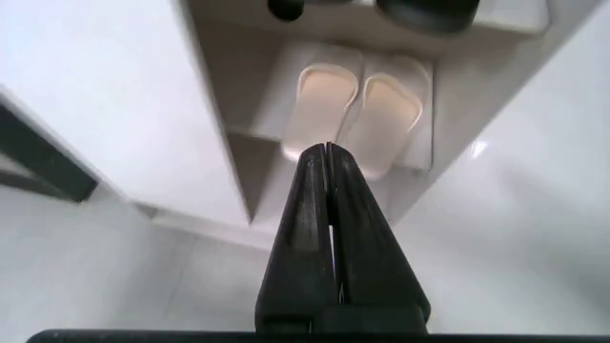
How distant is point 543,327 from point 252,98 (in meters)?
0.790

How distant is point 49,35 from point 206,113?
0.559 ft

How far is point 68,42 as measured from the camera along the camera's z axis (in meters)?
0.320

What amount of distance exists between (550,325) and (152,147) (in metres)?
0.883

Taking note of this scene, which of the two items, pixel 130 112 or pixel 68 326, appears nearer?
pixel 130 112

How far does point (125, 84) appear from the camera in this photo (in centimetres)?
36.2

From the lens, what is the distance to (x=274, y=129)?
464 millimetres

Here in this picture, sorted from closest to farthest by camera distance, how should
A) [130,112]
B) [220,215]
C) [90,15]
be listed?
[90,15] < [130,112] < [220,215]

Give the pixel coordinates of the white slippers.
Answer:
(378,124)

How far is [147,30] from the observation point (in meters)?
0.292

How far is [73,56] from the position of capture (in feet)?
1.109

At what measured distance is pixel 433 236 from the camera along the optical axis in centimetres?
76.4

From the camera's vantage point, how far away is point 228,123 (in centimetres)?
46.4

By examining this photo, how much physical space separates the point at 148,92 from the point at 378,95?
1.023 ft

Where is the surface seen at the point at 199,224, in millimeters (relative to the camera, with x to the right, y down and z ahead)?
(-259, 133, 770)

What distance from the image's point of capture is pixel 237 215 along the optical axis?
2.052ft

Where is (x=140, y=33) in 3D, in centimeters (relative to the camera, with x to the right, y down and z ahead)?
(-15.7, -13.2, 29.7)

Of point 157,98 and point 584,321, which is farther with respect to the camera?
point 584,321
